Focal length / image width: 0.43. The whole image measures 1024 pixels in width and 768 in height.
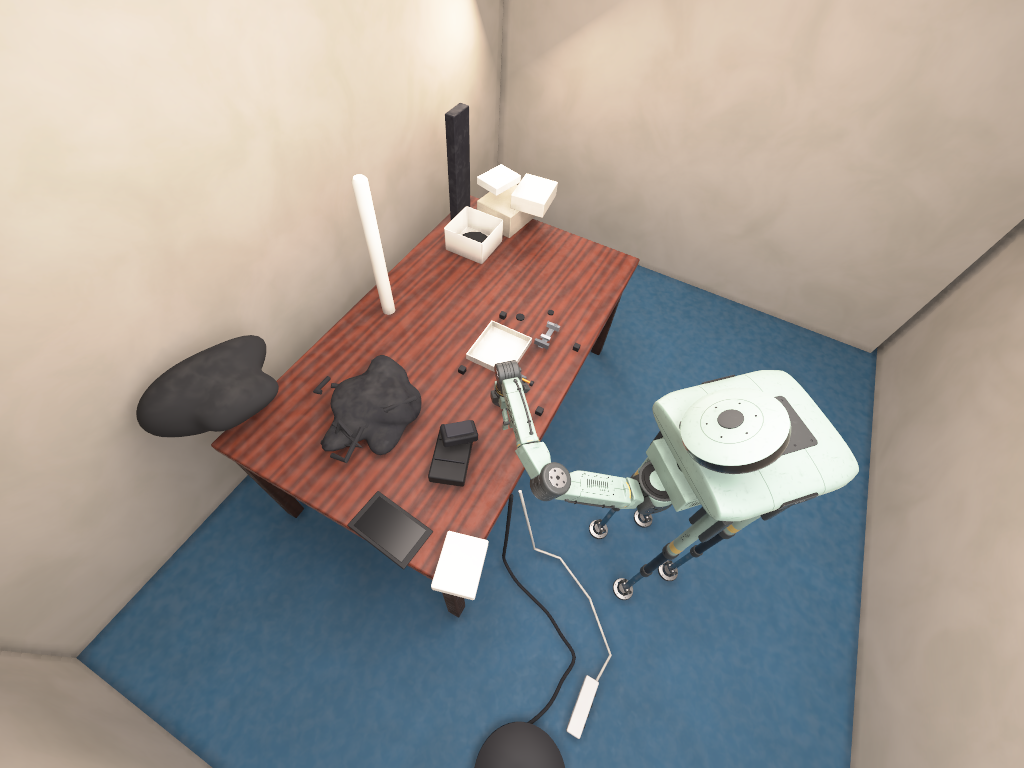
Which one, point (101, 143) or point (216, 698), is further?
point (216, 698)

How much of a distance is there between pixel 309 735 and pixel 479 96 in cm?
343.0

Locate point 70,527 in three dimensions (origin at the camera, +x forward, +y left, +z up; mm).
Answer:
(1652, 1596, -519)

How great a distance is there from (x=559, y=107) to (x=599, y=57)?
0.385m

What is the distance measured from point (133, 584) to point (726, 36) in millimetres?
3843

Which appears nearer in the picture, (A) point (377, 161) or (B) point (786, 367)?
(A) point (377, 161)

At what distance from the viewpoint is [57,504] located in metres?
1.575

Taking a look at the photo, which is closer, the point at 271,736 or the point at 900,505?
the point at 271,736

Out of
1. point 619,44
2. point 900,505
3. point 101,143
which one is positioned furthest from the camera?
point 619,44

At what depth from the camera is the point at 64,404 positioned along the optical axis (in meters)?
1.461

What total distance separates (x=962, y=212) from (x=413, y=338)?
289.4 cm

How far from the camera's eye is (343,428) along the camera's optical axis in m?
1.618

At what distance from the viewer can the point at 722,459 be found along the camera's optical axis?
41.87 inches

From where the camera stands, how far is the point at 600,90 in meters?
2.777

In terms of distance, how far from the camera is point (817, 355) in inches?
123.50

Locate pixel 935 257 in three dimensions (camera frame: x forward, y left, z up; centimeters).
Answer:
(258.6, -239.7, 71.6)

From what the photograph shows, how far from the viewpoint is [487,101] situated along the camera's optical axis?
298.4 centimetres

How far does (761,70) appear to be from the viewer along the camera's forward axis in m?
2.351

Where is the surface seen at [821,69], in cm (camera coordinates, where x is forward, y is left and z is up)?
(224.1, -151.8, 154.2)

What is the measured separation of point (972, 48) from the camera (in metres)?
1.966

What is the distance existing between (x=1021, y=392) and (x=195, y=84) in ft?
10.713

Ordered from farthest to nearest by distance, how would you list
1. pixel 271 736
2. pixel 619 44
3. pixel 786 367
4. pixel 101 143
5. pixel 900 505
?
pixel 786 367 > pixel 619 44 > pixel 900 505 > pixel 271 736 > pixel 101 143

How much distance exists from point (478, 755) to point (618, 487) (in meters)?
1.286
